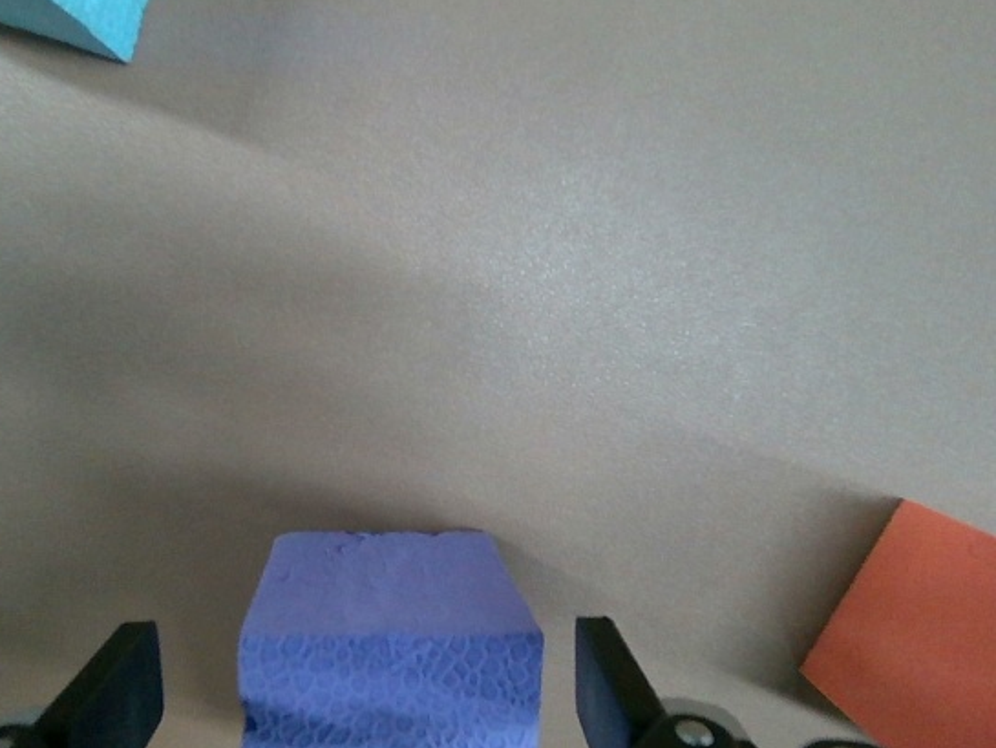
For a student exercise: find the displacement, in the gripper frame, from the fingertips to the orange block at pixel x=905, y=653.
a. 5.4 in to the right, 0.5 in down and 0.5 in forward
b. 5.4 in to the left, 0.5 in down and 0.5 in forward
a
Is the fingertip distance to the purple block at pixel x=388, y=659 shorter than 0.5 in?
a. No
b. Yes
a
